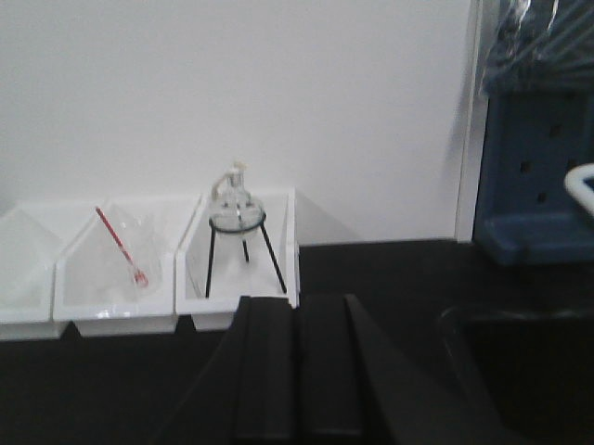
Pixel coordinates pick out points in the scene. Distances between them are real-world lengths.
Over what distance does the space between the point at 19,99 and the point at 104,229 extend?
0.767ft

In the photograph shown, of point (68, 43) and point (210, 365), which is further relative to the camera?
point (68, 43)

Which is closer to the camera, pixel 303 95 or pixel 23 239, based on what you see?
pixel 303 95

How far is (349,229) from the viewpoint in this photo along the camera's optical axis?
0.800 m

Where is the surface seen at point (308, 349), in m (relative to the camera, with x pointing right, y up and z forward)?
(0.002, -0.028, 0.092)

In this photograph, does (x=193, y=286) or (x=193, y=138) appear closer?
(x=193, y=286)

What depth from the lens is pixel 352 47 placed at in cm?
66.3

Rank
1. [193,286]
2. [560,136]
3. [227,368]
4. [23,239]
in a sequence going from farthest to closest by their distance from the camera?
[23,239] > [560,136] > [193,286] > [227,368]

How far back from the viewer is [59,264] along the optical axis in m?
0.611

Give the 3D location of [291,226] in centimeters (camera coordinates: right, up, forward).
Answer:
(-0.7, -2.5, 65.2)

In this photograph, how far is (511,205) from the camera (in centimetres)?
74.0

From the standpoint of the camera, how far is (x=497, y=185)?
72.4 cm

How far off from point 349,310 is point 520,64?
1.912 ft

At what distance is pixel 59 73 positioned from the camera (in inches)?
26.93

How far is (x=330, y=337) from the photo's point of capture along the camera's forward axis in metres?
0.096

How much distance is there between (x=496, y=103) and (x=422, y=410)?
2.208ft

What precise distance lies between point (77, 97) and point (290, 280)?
42.8 centimetres

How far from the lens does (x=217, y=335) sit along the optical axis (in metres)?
0.624

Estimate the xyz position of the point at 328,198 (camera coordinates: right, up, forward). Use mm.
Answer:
(53, 17, 773)

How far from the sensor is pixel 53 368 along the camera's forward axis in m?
0.594

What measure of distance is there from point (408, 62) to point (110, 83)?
439 mm

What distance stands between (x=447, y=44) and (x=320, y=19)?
184 millimetres

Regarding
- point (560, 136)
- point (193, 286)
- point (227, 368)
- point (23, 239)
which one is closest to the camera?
point (227, 368)
